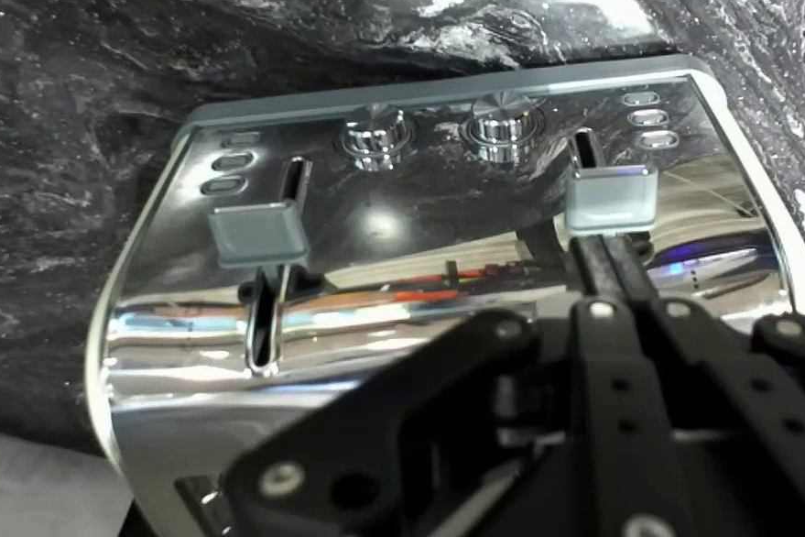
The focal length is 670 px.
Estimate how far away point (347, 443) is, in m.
0.091
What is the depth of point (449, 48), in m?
0.330
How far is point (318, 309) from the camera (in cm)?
23.7
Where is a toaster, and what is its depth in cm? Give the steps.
Location: (363, 213)
Opposite edges: (85, 368), (739, 128)
Size in pixels = sqrt((739 - 85)^2 + (368 - 128)^2) = 697 px
Physical size: about 27.4 cm
Distance = focal length * physical size / size in pixels = 670 * 27.4 / 697 = 26.3 cm
